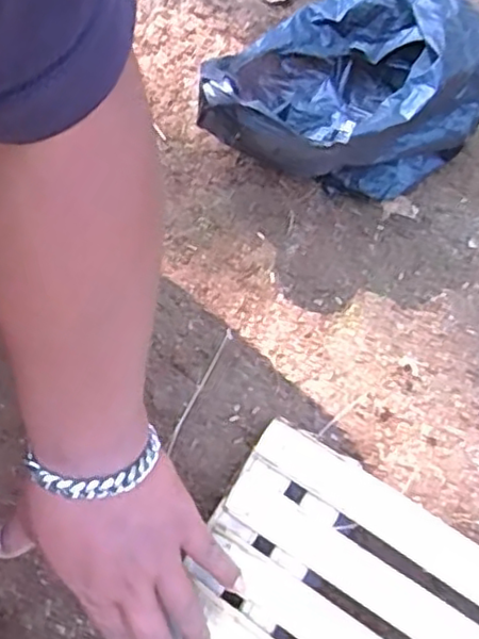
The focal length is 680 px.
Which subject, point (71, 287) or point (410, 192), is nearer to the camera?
point (71, 287)

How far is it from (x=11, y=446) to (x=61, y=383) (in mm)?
211

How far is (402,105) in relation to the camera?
0.482 m

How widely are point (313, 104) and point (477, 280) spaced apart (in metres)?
0.192

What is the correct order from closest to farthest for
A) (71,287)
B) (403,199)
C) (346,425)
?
(71,287) → (346,425) → (403,199)

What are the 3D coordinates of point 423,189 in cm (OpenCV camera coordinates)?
(14.9, -11.1, 58.5)

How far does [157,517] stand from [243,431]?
132 mm

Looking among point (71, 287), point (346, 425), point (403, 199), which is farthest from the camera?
point (403, 199)

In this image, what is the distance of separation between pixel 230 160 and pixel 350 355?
18.7 centimetres

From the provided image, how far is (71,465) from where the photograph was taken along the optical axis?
0.357 meters

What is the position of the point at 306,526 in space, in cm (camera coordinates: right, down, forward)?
(4.1, 13.6, 48.1)

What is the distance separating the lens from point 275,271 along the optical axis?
0.556 metres

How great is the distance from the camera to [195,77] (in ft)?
1.929

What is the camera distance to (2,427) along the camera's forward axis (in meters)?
0.498

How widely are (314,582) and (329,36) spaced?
417 millimetres

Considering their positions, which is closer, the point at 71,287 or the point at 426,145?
the point at 71,287

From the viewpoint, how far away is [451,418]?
21.27 inches

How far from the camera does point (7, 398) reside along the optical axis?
19.90 inches

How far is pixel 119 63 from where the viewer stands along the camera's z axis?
218mm

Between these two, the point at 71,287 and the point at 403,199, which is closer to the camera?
the point at 71,287

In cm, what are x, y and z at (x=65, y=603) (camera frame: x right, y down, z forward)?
(-12.3, 19.4, 47.8)

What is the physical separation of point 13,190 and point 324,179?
1.215 ft

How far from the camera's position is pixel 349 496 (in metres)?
0.486
